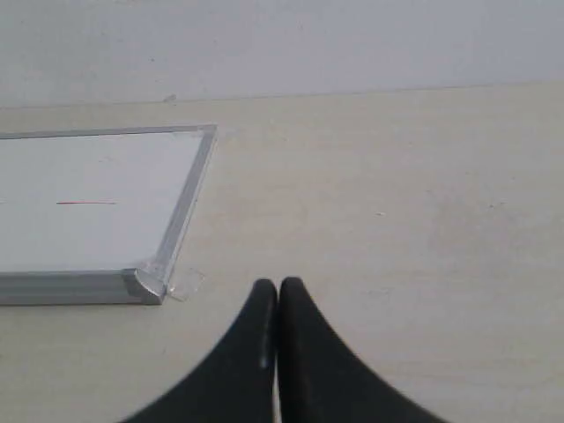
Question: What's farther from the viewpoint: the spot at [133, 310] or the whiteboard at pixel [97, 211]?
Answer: The whiteboard at pixel [97, 211]

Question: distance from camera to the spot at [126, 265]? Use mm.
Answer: 381 millimeters

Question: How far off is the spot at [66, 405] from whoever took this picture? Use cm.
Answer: 28.6 centimeters

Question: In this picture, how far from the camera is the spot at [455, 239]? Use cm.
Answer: 38.4 centimeters

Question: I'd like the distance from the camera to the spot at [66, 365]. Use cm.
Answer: 31.1 centimeters

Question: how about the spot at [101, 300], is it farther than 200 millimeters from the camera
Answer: Yep

